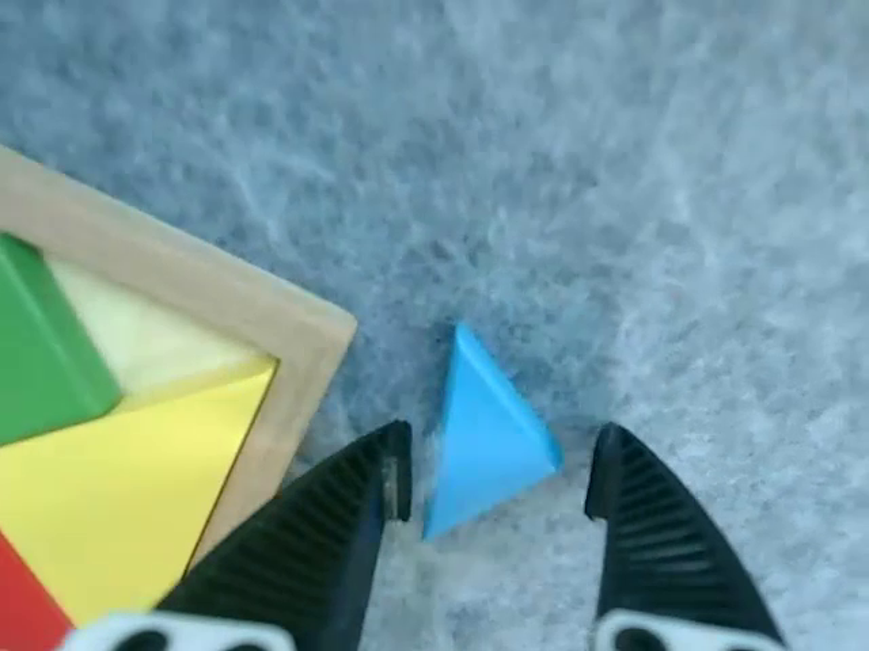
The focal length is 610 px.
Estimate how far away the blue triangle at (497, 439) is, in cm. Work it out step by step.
True span ≈ 2.4 cm
Edge pixels: (443, 431), (560, 449)
Apparent span = √((560 - 443)² + (449 - 431)²) = 118 px
Distance from the camera = focal length × true span / apparent span = 610 × 2.4 / 118 = 12.4 cm
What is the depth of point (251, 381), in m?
0.111
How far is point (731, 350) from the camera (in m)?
0.116
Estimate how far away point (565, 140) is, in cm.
10.2
